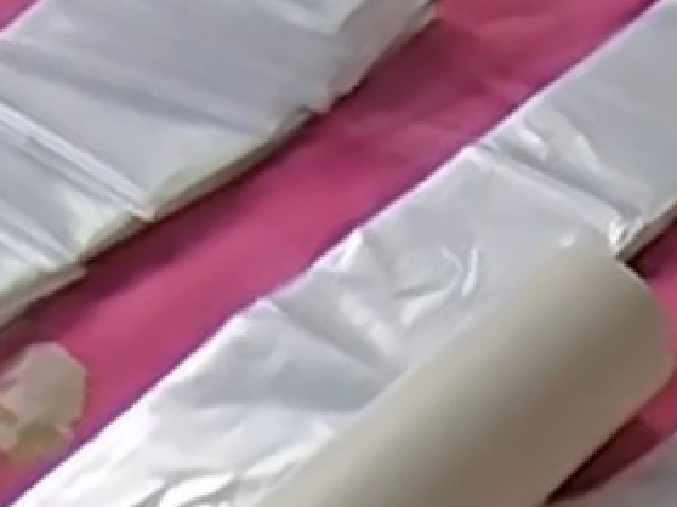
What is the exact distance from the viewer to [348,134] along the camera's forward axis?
50.7 centimetres

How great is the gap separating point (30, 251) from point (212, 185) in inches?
2.09

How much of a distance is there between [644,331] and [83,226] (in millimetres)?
144

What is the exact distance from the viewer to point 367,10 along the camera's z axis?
1.669 feet

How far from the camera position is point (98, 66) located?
506 millimetres

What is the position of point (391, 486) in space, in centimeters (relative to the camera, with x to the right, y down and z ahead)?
(1.1, 4.8, 38.6)

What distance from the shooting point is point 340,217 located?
1.573ft

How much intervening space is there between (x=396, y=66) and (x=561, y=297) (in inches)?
5.70

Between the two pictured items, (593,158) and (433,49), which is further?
(433,49)

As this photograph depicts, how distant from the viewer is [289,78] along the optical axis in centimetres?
49.8

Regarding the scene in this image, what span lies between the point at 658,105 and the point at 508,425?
0.446ft

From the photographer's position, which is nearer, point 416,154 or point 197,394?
point 197,394

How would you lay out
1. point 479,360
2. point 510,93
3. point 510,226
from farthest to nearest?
point 510,93, point 510,226, point 479,360

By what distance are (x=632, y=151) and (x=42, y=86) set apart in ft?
0.514

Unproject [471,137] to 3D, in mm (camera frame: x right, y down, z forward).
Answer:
(36, -31, 500)

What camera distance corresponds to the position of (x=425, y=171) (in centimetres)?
49.1

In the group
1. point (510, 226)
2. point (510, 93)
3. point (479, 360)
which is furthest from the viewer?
point (510, 93)

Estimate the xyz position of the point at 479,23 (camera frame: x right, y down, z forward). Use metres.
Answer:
(0.041, -0.066, 0.540)

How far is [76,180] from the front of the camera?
1.576 feet

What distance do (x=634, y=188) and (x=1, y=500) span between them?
0.175 meters

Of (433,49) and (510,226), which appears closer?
(510,226)

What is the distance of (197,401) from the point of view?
0.426 m

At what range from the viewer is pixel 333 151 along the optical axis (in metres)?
0.502
